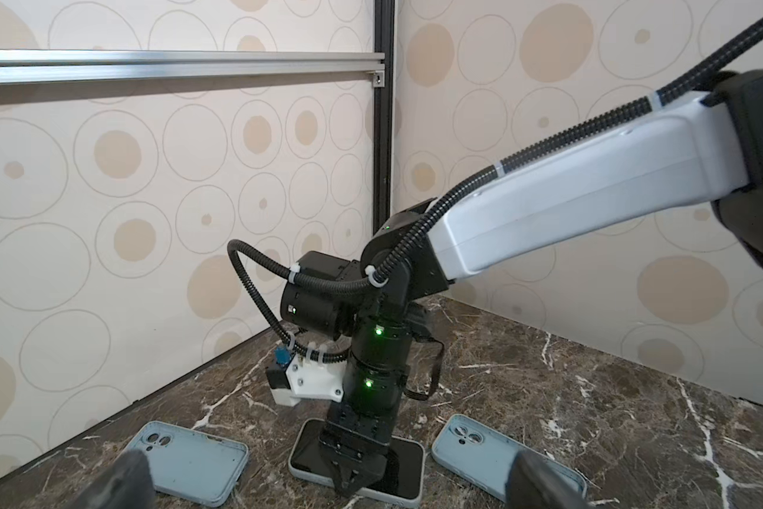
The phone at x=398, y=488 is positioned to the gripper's right.
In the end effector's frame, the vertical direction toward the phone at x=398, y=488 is down.
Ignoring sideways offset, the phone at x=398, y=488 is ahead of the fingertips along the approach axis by 20.5 cm.
